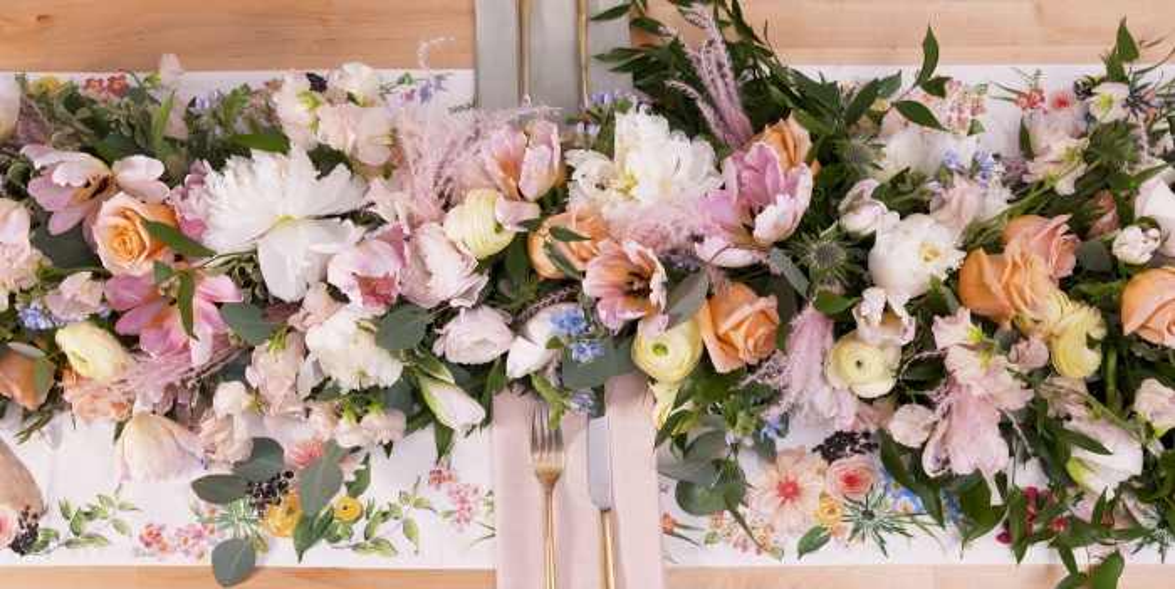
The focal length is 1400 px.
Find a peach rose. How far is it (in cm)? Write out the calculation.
Pixel: (1006, 284)
Endpoints: (959, 284), (1054, 284)
Span in the image = 1054 − 959 = 95 px
Actual span ≈ 6.8 cm
Distance = focal length × actual span / span in the image = 1400 × 6.8 / 95 = 100.2 cm
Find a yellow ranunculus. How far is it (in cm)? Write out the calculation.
Pixel: (93, 351)
Endpoints: (57, 331), (126, 368)
Span in the image = √((126 − 57)² + (368 − 331)²) = 78 px
Actual span ≈ 5.7 cm
Distance = focal length × actual span / span in the image = 1400 × 5.7 / 78 = 102.3 cm
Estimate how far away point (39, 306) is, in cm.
100.6
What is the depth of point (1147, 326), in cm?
100.9
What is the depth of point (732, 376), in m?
1.02
